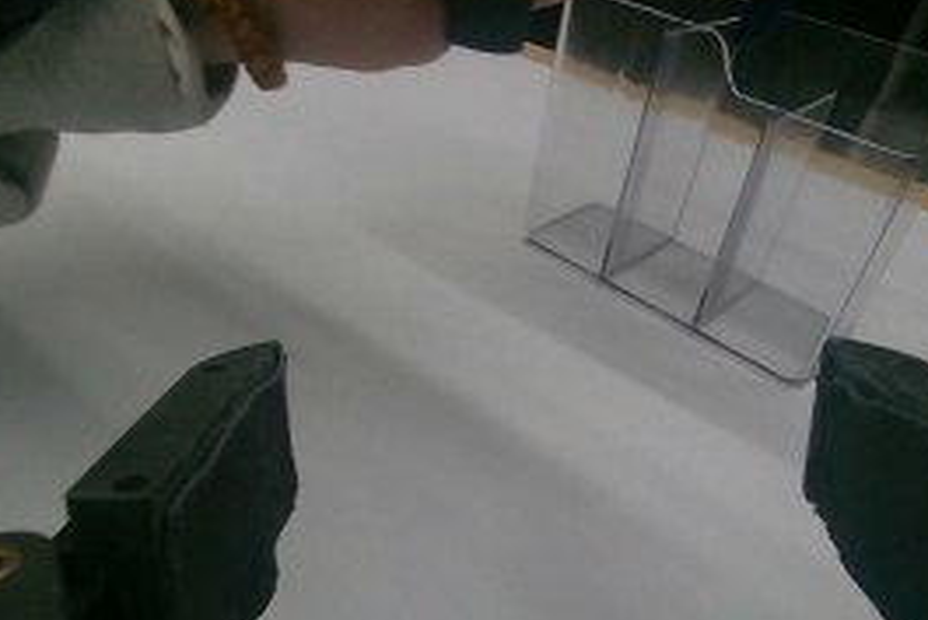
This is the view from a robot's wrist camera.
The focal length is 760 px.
Guess how far the organizer is from the lens.
[1] 104.3 cm
[2] 11.8 cm
[3] 50.5 cm
[4] 24.4 cm

[4]

Quick check: width of the organizer?
[1] 12.6 cm
[2] 7.7 cm

[1]

i need the depth for the dark handle
[1] 9.1 cm
[2] 4.4 cm
[3] 18.9 cm

[3]

